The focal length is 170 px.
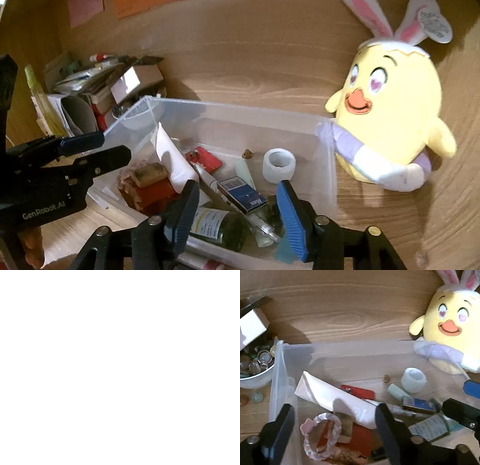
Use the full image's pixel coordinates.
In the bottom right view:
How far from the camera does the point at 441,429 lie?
16.5cm

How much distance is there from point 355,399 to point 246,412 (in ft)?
0.515

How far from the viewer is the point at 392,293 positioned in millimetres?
305

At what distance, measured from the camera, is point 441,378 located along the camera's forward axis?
269 millimetres

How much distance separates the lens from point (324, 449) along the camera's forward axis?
0.150 meters

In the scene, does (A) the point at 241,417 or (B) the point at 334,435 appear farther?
(A) the point at 241,417

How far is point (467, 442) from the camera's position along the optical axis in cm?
21.0

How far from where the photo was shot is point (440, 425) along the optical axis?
168mm

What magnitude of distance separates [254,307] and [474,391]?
29.5 cm

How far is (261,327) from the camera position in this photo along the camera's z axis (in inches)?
6.93

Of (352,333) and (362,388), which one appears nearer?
(362,388)

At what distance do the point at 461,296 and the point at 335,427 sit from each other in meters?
0.302

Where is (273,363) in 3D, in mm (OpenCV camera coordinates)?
(-115, -6, 202)

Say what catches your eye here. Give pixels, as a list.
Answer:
- pink braided ring (320, 435)

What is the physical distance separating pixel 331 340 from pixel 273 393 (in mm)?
199

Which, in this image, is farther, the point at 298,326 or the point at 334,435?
the point at 298,326

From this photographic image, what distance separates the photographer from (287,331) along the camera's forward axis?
267mm

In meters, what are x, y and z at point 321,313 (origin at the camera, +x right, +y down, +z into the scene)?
(-0.066, -0.096, 0.274)
